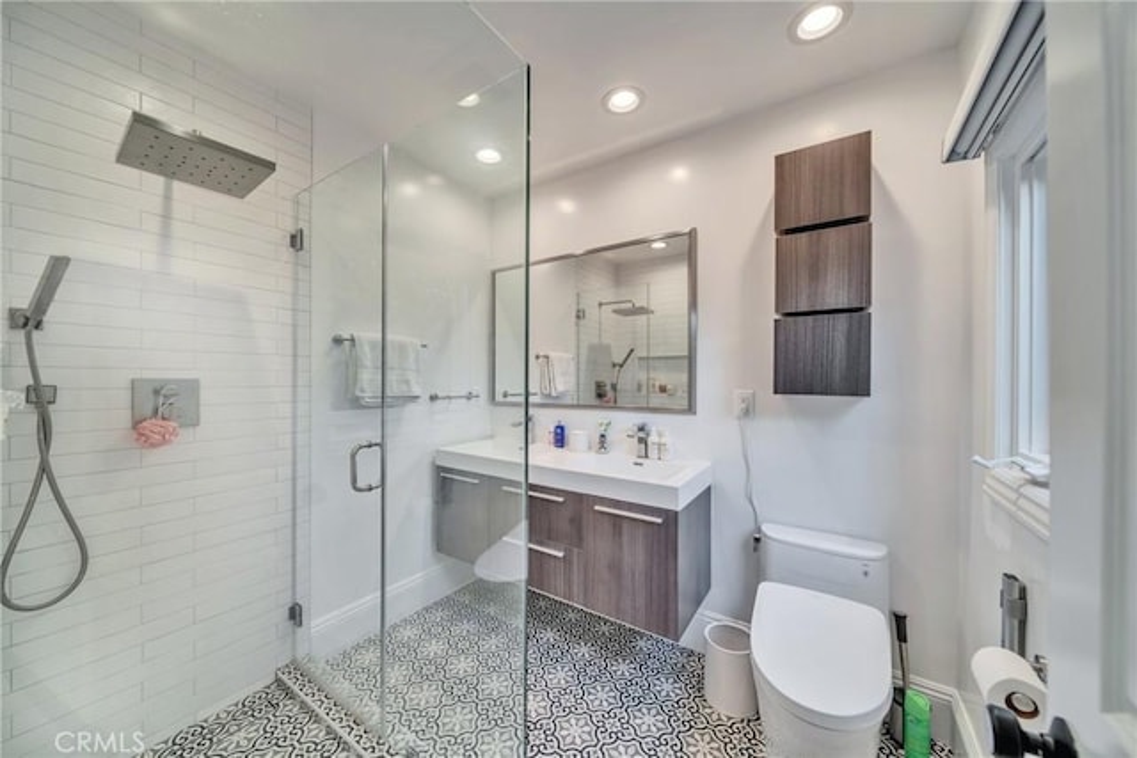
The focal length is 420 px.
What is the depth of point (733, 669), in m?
1.594
